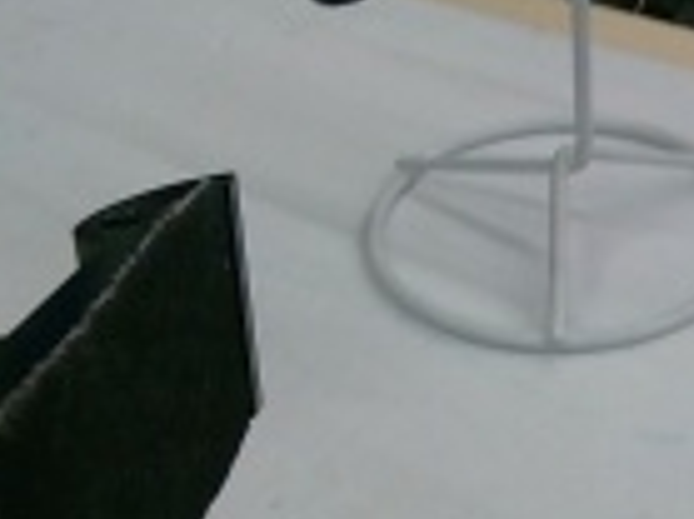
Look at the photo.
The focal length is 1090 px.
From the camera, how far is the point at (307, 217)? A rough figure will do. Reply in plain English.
It's 40cm away.

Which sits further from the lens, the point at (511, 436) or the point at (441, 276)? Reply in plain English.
The more distant is the point at (441, 276).

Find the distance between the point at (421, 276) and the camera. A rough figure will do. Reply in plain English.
Somewhere near 36cm.

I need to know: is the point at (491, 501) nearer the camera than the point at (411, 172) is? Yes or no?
Yes.

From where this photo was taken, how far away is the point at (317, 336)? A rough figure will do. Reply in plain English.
Looks like 35cm.

